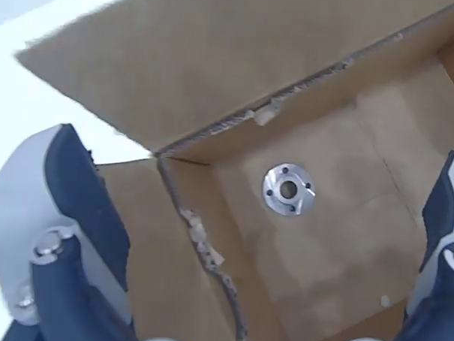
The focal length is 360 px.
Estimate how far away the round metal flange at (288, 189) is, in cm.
39.5
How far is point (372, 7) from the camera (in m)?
0.21
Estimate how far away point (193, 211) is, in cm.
27.0
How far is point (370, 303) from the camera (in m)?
0.38
